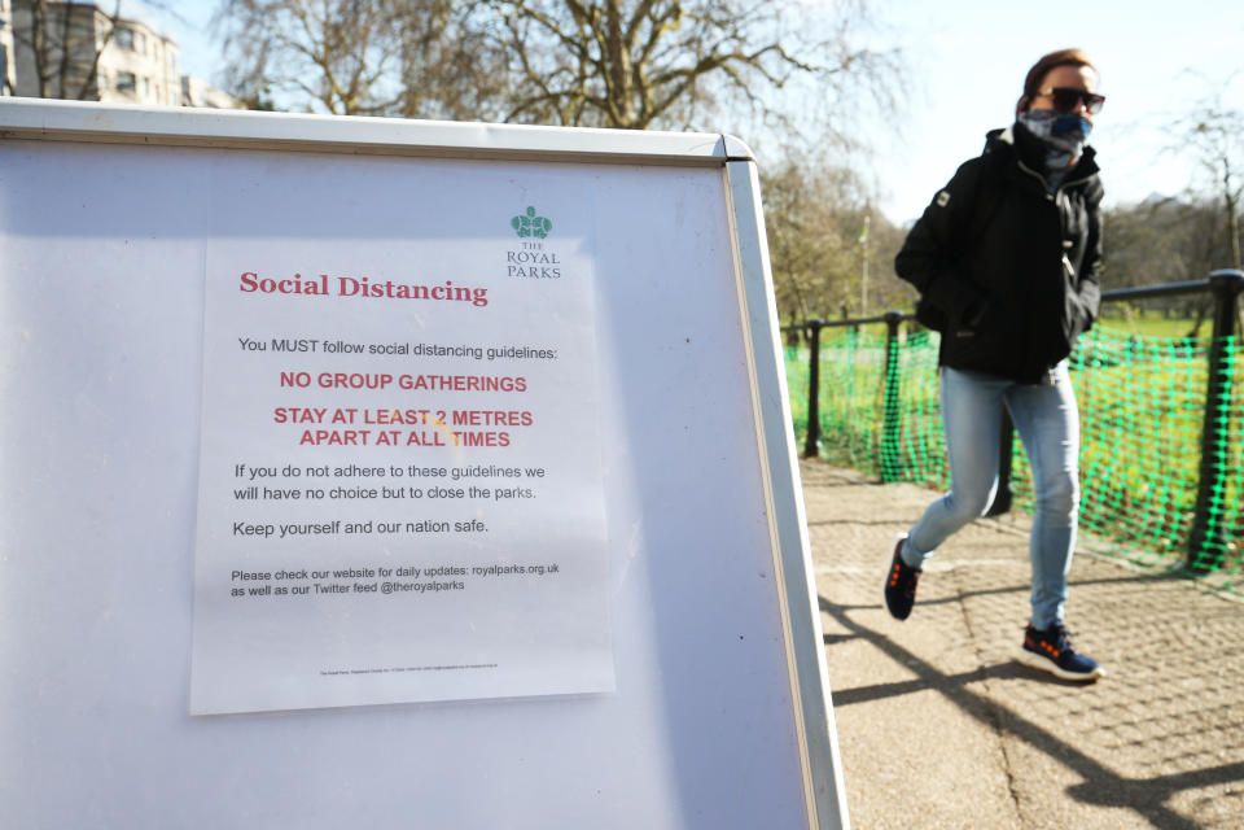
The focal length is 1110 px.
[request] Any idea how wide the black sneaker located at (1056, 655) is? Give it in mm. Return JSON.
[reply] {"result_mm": 119}
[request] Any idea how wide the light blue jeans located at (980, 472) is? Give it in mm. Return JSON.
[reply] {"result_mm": 466}
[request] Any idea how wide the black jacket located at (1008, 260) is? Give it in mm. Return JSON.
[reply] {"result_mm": 532}
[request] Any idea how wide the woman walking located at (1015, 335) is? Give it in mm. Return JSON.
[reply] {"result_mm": 419}
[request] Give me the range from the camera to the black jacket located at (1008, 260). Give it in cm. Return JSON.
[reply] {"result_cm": 295.5}
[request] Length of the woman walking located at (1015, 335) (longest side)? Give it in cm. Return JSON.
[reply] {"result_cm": 161.2}
